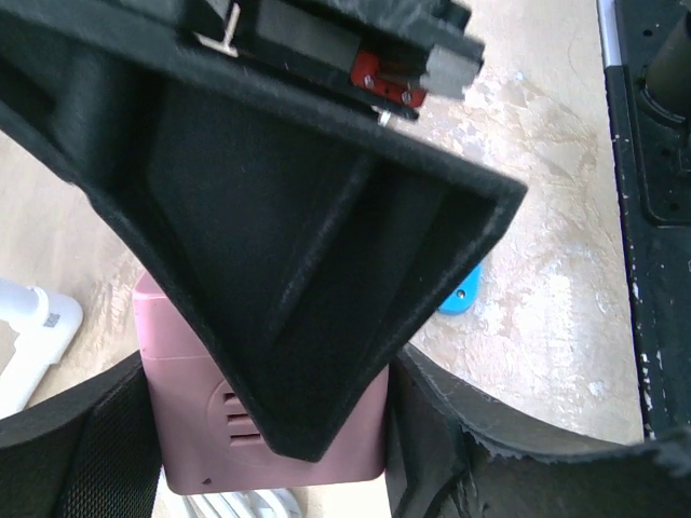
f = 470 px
Question: Can you tell how much farther the camera is from the spot at [631, 83] than from the spot at [293, 448]? Report lengths in centimetres. Return JSON.
Answer: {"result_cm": 25.8}

Question: Tell me which of the spot at [369, 342] and the spot at [121, 259] sits nearer to the lens. Return JSON.
Answer: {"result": "spot at [369, 342]"}

Question: how much further back is the spot at [78, 288] compared to the spot at [148, 124]
Report lengths in centimetres. Return JSON.
Answer: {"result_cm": 29.6}

Question: how far is it the spot at [293, 448] to the spot at [148, 124]
Report lengths in centimetres. Return JSON.
Answer: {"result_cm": 7.0}

Question: What's the camera's distance to the spot at [132, 219]? Report lengths in centimetres. Return JSON.
Answer: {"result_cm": 7.0}

